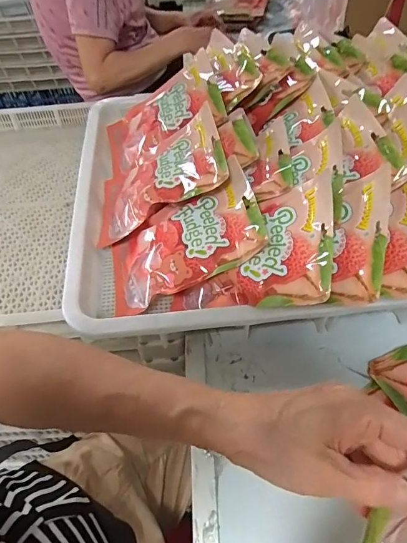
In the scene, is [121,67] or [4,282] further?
[121,67]

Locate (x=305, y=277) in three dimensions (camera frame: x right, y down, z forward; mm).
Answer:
(104, 7, 394)

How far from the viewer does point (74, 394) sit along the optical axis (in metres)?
0.255

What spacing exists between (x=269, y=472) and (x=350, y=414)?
0.053m

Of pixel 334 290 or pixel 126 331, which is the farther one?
pixel 126 331

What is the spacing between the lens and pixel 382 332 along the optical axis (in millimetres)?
499

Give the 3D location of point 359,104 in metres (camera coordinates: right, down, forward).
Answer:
(0.202, -0.214, 0.515)

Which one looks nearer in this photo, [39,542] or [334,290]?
[39,542]

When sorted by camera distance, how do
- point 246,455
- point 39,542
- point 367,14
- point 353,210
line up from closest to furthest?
1. point 246,455
2. point 39,542
3. point 353,210
4. point 367,14

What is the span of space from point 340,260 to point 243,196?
0.147 meters

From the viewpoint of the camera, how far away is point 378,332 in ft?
1.641

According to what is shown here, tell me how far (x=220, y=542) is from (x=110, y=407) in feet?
0.719

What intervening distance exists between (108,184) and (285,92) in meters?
0.306

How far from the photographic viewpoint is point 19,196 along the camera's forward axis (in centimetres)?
72.4

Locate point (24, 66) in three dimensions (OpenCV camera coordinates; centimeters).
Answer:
(-66.3, -75.7, 154.0)

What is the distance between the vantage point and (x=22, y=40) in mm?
1470

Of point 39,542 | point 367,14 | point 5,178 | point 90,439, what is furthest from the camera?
point 367,14

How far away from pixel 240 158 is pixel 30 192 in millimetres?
416

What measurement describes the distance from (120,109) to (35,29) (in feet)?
3.212

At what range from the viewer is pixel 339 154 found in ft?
1.552

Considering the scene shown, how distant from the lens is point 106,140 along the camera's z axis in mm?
720

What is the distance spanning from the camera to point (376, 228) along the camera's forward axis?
15.59 inches

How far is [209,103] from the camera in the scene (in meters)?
0.582
